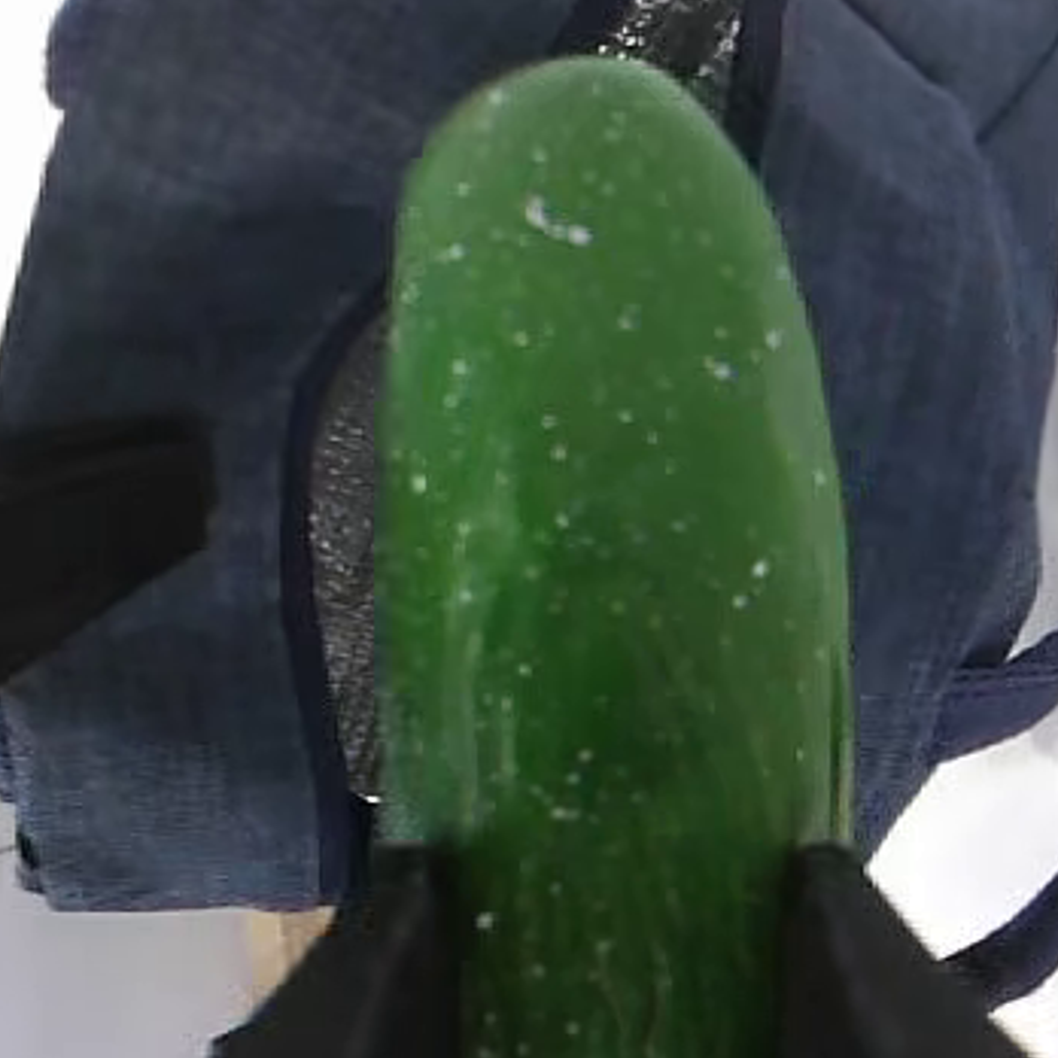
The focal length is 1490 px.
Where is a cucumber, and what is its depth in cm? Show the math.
Position in the image: (603, 573)
Edges: (380, 747), (848, 734)
Size in the image = sqrt((848 - 380)^2 + (747 - 734)^2) = 468 px
Physical size: about 3.7 cm
Depth = focal length * physical size / size in the image = 1490 * 3.7 / 468 = 11.8 cm
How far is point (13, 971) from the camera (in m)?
1.352
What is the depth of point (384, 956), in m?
0.097
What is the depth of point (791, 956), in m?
0.104
